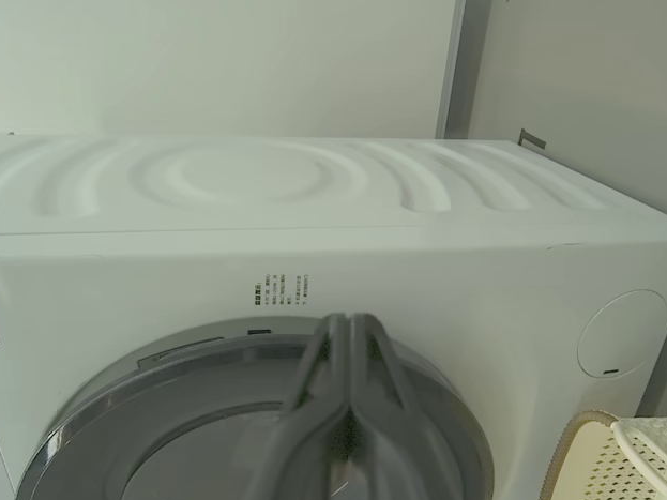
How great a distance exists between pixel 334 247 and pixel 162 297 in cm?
14.8

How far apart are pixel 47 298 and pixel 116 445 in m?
0.139

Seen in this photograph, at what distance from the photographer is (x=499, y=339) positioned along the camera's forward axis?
1.591 ft

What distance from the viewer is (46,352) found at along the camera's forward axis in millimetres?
423

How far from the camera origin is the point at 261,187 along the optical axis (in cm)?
58.7

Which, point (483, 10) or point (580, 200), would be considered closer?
point (580, 200)

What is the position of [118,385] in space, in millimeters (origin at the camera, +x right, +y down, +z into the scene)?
(-174, 108, 413)

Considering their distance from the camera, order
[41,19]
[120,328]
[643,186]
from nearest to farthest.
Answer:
1. [120,328]
2. [643,186]
3. [41,19]

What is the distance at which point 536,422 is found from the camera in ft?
1.732

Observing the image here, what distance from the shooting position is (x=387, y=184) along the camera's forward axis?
0.614 metres

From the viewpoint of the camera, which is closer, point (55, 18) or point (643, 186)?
point (643, 186)

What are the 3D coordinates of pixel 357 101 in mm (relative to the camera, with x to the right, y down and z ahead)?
(41, -266, 993)

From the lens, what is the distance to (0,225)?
0.455 meters

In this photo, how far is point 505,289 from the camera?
468mm

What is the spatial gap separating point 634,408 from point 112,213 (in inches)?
21.91

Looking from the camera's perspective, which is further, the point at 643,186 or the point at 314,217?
the point at 643,186

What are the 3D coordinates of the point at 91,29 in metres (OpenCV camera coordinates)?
(-0.398, -0.360, 0.909)

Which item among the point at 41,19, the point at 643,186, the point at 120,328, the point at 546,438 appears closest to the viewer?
the point at 120,328

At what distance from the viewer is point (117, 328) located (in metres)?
0.435

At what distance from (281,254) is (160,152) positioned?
0.356 metres

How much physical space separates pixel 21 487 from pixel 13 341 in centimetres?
13.0

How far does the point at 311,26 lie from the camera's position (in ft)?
3.080

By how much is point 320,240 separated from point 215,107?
0.599 metres
